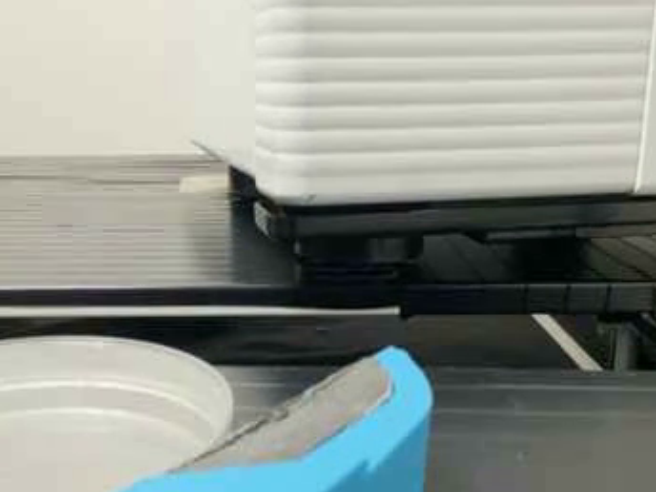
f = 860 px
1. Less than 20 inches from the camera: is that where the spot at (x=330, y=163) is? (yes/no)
yes
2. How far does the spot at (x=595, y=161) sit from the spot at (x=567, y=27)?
1.8 inches
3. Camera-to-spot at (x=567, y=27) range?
11.1 inches
